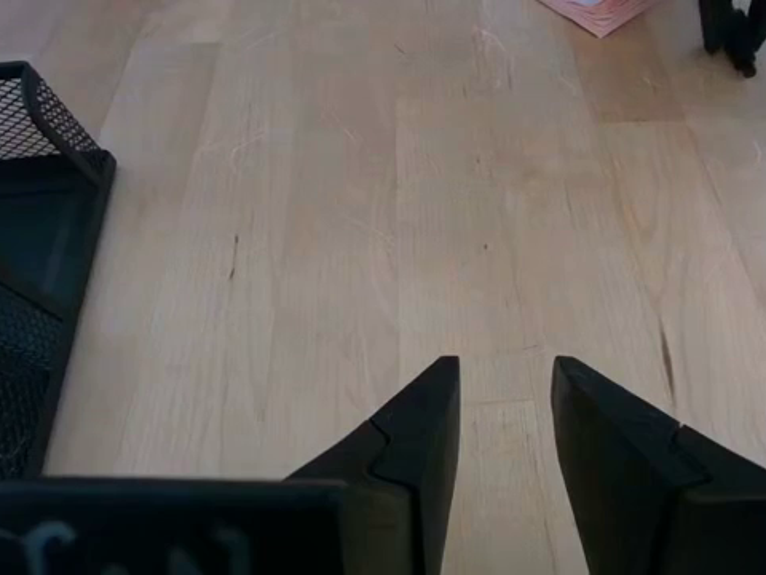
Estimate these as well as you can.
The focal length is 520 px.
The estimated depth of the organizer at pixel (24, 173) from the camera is 22.7 cm.
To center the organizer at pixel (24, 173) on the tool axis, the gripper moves 19.9 cm left and 2.8 cm up.
